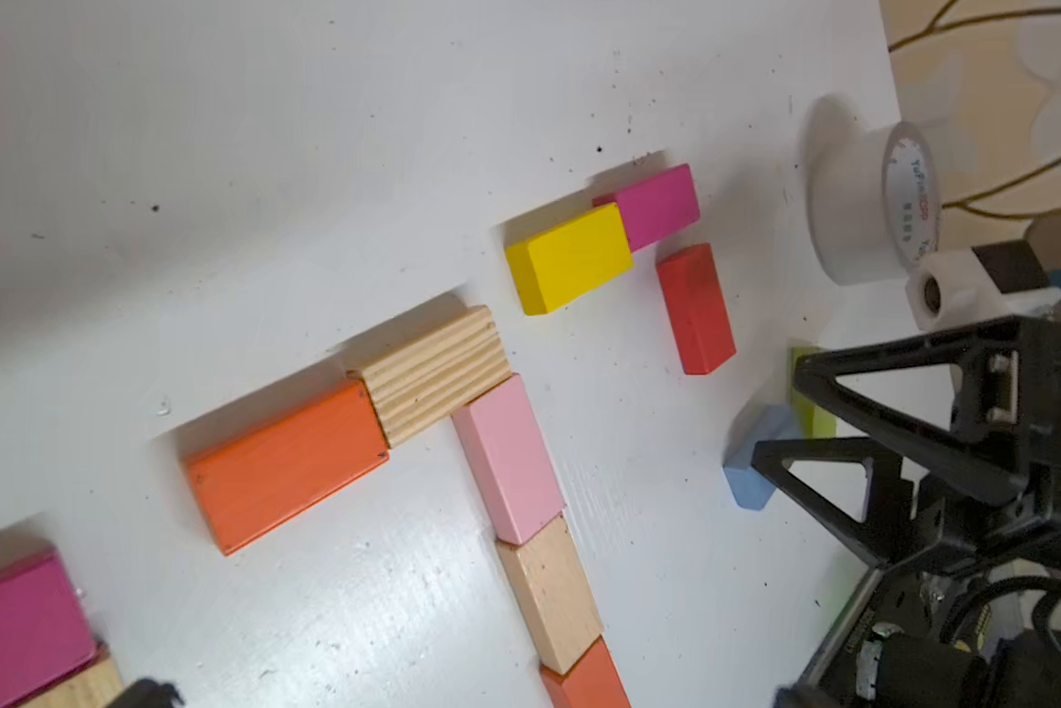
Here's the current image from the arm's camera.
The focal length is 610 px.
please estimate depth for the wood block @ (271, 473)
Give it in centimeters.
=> From the viewpoint of this photo, the wood block @ (271, 473) is 19.1 centimeters away.
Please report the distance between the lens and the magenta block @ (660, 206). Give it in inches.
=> The distance between the lens and the magenta block @ (660, 206) is 11.9 inches.
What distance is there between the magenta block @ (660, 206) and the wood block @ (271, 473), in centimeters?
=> The estimated distance from the wood block @ (271, 473) to the magenta block @ (660, 206) is 21.7 centimeters.
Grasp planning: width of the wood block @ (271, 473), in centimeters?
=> The wood block @ (271, 473) is roughly 2.9 centimeters across.
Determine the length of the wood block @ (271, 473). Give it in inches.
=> The actual length of the wood block @ (271, 473) is close to 2.3 inches.
